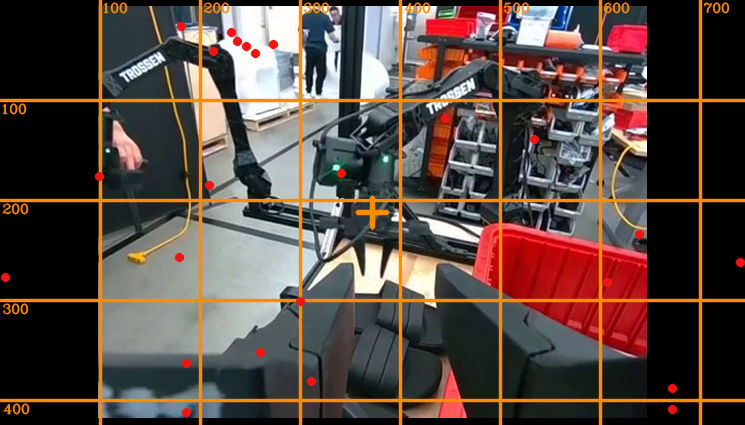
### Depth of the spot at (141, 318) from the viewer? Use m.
1.57 m.

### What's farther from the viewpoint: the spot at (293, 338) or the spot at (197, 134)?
The spot at (197, 134), by depth.

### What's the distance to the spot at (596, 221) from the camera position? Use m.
The depth is 2.79 m.

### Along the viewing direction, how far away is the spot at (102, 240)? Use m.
About 2.04 m.

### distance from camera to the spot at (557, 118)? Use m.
Roughly 2.08 m.

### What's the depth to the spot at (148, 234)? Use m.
The depth is 2.16 m.

